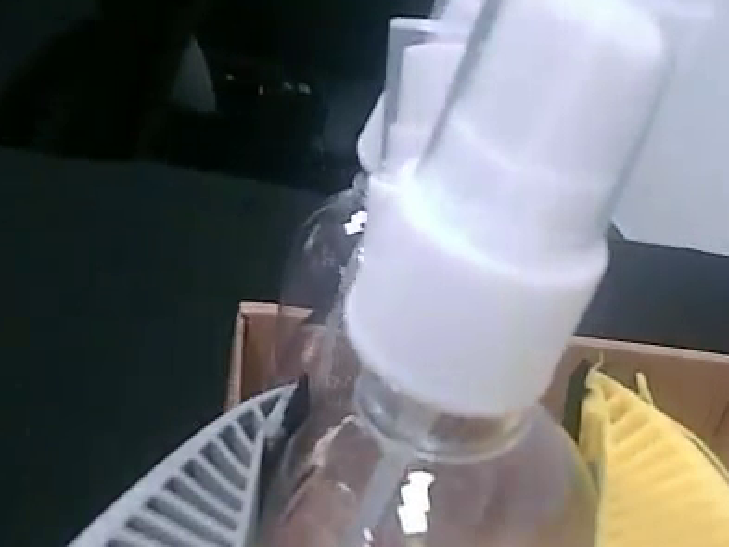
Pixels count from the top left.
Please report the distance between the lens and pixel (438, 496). Its depth is about 0.100 m.
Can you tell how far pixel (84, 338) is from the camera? I'd estimate 0.291 m.
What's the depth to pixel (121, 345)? It's roughly 0.292 m from the lens.
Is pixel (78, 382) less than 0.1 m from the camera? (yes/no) no
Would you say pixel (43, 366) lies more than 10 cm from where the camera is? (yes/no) yes
